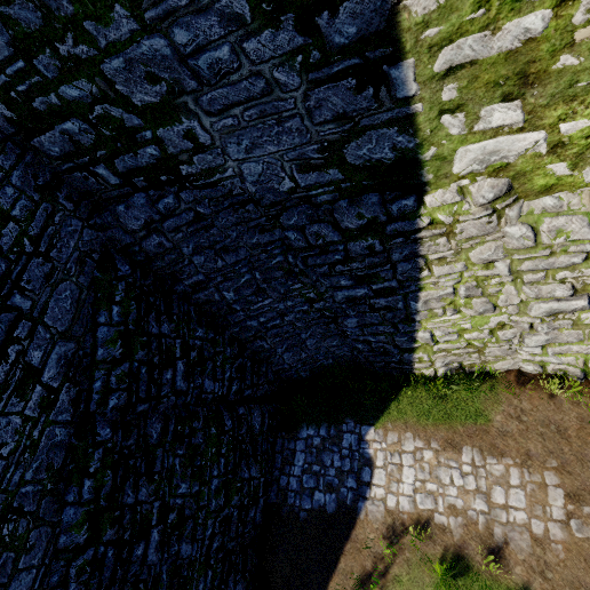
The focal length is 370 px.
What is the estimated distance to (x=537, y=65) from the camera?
390cm

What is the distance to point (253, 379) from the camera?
9747 millimetres

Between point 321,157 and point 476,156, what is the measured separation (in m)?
2.08

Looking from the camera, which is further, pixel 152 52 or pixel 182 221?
pixel 182 221

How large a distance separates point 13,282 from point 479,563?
1011cm

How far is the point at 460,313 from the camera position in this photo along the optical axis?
25.7ft

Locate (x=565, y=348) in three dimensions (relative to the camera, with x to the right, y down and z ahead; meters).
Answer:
(5.50, 1.06, 7.91)

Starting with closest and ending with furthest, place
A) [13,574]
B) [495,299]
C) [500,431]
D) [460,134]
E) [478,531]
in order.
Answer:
[460,134] → [13,574] → [495,299] → [478,531] → [500,431]

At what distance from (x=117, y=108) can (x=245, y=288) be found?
4304 millimetres

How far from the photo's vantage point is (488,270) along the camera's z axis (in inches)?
263

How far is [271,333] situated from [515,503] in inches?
244

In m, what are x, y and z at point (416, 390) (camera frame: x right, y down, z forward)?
(3.07, 2.41, 9.68)

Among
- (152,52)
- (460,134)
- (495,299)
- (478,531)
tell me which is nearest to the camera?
(152,52)

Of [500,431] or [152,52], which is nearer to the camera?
[152,52]

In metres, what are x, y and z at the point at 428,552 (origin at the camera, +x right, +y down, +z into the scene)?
(2.77, 5.41, 8.17)

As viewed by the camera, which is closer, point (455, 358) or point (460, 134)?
point (460, 134)

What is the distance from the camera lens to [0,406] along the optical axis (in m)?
5.36

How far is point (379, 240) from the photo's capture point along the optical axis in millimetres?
6458

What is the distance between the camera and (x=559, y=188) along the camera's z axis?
5.37 metres

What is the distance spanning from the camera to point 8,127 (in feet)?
17.8

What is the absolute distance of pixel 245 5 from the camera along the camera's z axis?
3614 mm

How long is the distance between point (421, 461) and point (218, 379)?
16.8 ft

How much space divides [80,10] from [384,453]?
32.9 feet
